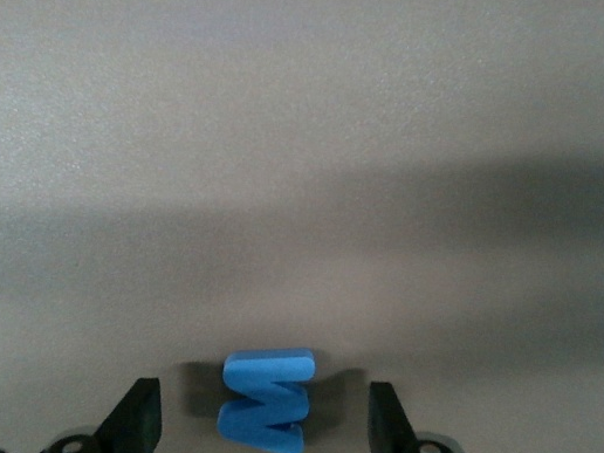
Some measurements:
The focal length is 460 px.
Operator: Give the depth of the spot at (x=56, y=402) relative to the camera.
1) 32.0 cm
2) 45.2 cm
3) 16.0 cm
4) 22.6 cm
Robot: 3)
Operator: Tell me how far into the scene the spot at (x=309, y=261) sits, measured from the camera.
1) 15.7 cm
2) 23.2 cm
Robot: 1)
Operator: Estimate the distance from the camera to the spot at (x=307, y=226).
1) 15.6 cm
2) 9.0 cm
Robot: 1)
